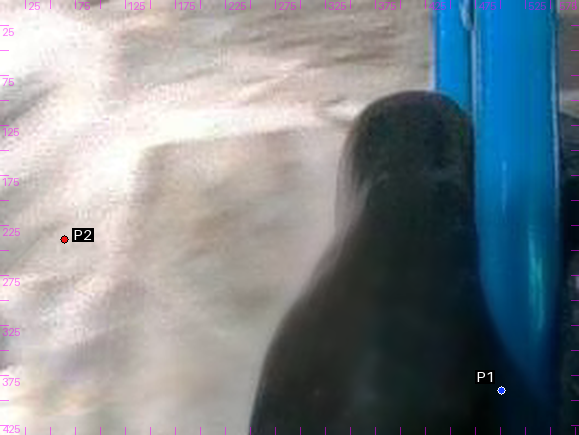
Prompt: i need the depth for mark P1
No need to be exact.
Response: 65 mm

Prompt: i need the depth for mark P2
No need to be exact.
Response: 1221 mm

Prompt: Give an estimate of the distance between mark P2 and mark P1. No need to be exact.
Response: 1194 mm

